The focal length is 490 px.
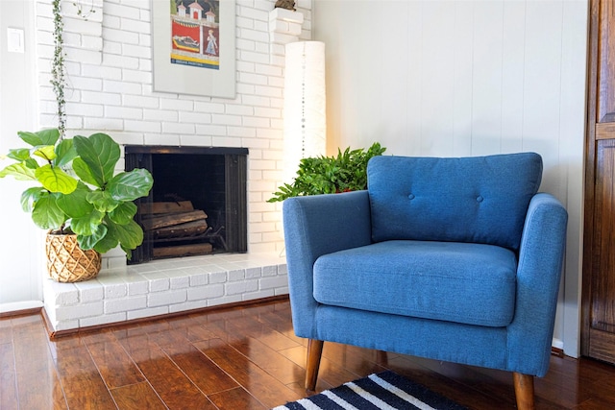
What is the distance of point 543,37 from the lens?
6.73 feet

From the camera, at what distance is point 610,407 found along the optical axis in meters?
1.54

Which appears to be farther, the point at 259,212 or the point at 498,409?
the point at 259,212

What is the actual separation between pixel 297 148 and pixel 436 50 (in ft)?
3.32

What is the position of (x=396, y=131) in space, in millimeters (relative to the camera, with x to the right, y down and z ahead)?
(508, -423, 2785)

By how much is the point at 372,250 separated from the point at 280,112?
1.87 metres

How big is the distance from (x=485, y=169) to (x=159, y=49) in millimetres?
1975

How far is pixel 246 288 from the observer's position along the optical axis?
8.98 ft

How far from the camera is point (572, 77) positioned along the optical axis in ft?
6.41

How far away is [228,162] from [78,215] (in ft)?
3.78

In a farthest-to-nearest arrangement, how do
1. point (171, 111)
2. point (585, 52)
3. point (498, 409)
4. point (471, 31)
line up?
point (171, 111) > point (471, 31) > point (585, 52) > point (498, 409)

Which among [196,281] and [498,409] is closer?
[498,409]

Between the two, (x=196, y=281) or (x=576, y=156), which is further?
(x=196, y=281)

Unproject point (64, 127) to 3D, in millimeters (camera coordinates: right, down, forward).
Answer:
(-1291, -414, 2594)

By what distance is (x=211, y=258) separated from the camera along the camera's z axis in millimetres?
3027

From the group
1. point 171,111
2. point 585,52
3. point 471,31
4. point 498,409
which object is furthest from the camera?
point 171,111

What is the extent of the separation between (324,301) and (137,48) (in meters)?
1.99

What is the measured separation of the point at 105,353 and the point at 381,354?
3.71 ft

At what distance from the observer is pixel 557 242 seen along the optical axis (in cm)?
133

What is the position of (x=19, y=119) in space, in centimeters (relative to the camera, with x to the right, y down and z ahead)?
(-151, -45, 256)

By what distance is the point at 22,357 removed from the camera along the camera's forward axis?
6.40 feet

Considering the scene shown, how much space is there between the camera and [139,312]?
95.7 inches

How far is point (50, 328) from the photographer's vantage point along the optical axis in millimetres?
2279
